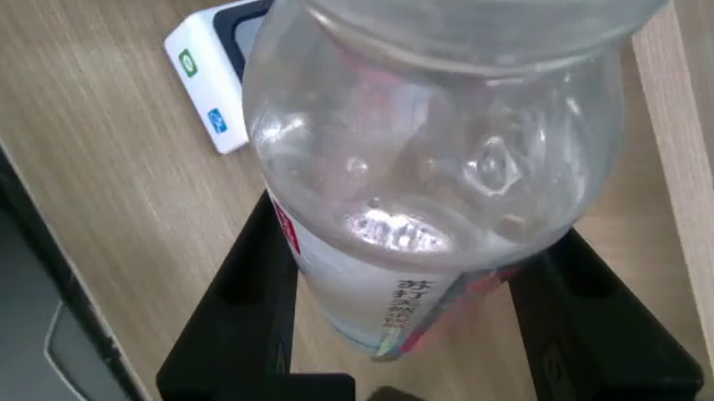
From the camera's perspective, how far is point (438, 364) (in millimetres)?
473

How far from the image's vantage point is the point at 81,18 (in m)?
0.272

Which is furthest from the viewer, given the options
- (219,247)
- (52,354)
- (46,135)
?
(52,354)

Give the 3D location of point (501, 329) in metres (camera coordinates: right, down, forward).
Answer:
(0.198, 0.176, 0.559)

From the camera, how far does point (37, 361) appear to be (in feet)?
2.765

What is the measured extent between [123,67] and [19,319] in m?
0.801

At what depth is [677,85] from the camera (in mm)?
255

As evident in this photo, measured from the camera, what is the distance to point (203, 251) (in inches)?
12.23

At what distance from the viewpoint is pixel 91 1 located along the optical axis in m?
0.276

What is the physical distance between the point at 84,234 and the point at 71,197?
0.080 feet

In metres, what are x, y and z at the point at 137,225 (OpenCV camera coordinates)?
(-0.150, 0.017, 0.283)

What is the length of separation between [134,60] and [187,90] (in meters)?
0.040

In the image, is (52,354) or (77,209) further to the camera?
(52,354)

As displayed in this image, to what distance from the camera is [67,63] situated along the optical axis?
0.265 meters

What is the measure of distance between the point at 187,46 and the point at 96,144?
0.292ft

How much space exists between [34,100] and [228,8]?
133mm

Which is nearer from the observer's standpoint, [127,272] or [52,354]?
[127,272]

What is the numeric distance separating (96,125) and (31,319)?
785 millimetres

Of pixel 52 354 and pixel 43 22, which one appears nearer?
pixel 43 22

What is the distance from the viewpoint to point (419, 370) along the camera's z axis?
45.2cm

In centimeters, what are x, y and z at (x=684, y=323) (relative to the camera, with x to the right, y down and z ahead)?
(26.0, 9.8, 32.3)

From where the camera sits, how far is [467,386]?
50.3 cm

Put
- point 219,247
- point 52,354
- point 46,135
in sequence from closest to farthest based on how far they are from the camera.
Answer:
point 46,135 → point 219,247 → point 52,354
